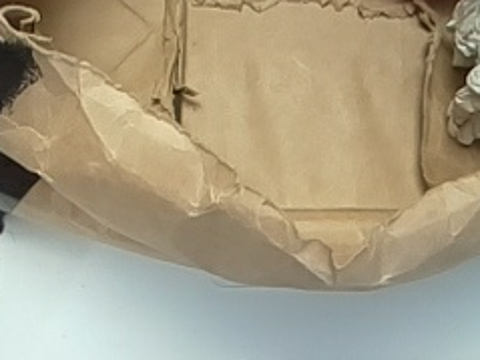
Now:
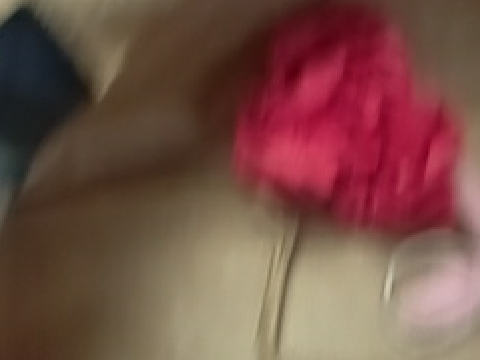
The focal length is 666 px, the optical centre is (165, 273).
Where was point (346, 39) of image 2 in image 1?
out of view
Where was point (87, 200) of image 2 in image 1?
out of view
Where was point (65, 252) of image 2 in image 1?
out of view
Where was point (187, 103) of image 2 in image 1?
out of view
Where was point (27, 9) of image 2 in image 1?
out of view
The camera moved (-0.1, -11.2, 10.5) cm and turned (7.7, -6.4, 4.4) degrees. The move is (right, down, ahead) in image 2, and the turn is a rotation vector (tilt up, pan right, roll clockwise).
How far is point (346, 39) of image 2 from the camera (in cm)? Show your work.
Same point in image 1: out of view, so can't triangulate
Depth ~ 17.5 cm
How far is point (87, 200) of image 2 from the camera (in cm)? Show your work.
Same point in image 1: out of view, so can't triangulate
Depth ~ 21.6 cm
